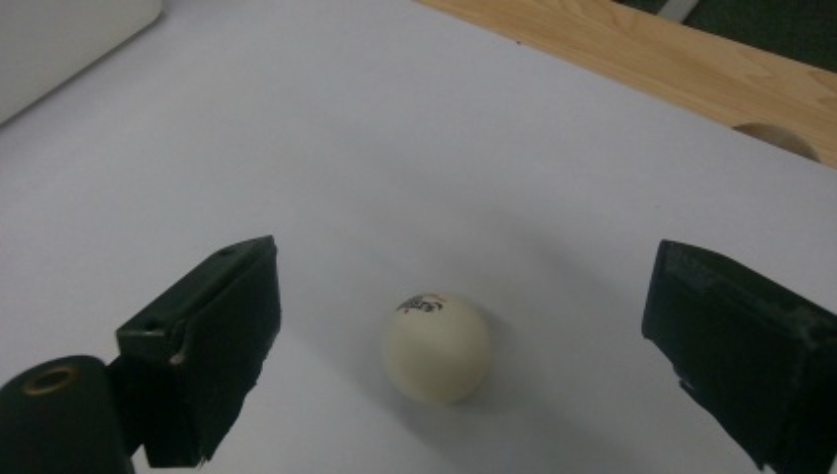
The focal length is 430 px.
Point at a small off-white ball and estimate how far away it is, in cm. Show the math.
Pixel: (437, 346)
Endpoints: (429, 402), (444, 295)
Size in pixels = √((444 − 429)² + (402 − 295)²) = 108 px
Physical size ≈ 3.8 cm
Depth = focal length × physical size / size in pixels = 430 × 3.8 / 108 = 15.1 cm
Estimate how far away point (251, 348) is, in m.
0.076
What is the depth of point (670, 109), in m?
0.234
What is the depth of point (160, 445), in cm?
6.3
